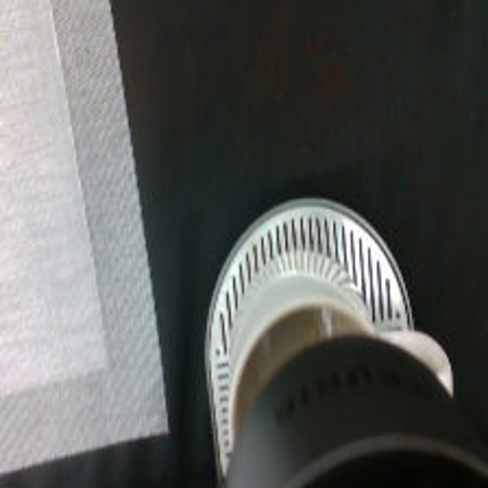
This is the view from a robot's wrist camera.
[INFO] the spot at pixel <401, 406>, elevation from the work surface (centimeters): 24.9
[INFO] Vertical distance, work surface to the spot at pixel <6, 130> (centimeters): 0.0
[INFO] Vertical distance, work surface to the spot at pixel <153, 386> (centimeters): 0.0
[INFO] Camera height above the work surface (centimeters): 39.8
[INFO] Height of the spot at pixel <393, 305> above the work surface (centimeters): 2.4
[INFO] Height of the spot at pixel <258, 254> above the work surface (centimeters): 2.4
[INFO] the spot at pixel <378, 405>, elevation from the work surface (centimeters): 24.8
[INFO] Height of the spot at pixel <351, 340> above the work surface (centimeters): 20.9
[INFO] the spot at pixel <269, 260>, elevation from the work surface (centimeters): 2.5
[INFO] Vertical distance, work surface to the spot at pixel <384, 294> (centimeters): 2.4
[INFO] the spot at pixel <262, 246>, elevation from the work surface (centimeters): 2.4
